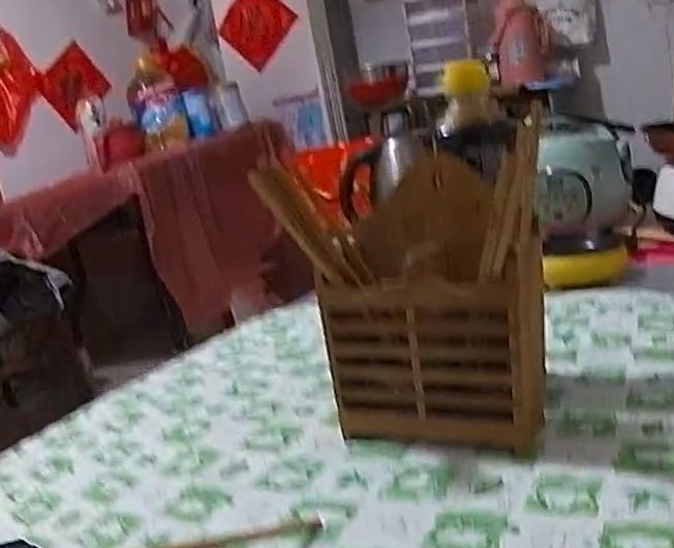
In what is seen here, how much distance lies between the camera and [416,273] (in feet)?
1.369

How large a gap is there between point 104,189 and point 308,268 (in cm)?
98.2

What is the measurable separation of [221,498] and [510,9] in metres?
2.201

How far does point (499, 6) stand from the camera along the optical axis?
2.200 m

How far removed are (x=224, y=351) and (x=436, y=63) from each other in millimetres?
1890

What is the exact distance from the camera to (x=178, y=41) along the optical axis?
3.154 m

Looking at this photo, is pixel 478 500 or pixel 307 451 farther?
pixel 307 451

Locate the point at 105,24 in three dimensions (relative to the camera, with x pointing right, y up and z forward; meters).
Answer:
(-1.176, 1.286, 2.881)

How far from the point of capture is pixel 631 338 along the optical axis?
22.31 inches

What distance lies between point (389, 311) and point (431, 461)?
10.4 centimetres

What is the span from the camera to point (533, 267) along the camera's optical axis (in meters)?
0.405

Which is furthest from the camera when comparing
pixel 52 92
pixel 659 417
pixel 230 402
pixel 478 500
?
pixel 52 92

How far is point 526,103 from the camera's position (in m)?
2.259

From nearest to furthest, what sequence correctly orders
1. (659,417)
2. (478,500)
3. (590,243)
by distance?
(478,500)
(659,417)
(590,243)

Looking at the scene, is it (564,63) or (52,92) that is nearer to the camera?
(564,63)

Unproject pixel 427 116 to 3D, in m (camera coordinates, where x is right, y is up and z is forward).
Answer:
(0.332, 0.628, 2.444)

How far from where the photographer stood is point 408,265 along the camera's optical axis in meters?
0.414

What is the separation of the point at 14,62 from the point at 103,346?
1351 mm

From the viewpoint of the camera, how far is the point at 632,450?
0.367 metres

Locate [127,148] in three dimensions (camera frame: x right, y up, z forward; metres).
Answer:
(-0.665, 0.417, 1.926)

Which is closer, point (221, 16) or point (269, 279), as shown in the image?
point (269, 279)

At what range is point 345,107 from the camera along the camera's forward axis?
2.755 m

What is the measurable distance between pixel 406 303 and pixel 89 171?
75.72 inches
